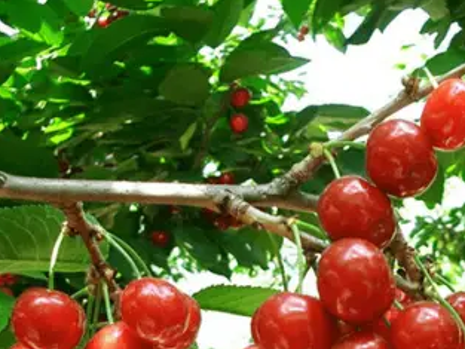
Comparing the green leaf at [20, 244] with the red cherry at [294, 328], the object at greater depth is the green leaf.
